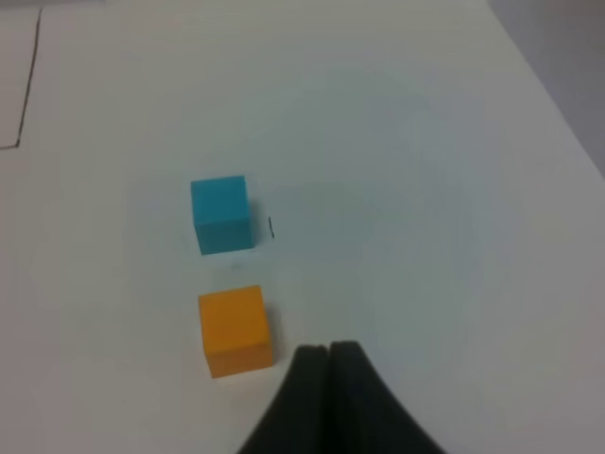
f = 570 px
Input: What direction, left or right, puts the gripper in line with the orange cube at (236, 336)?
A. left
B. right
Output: A
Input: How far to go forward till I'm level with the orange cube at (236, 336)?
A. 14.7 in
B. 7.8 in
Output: B
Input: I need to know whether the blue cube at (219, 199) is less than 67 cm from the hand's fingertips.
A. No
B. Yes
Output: B
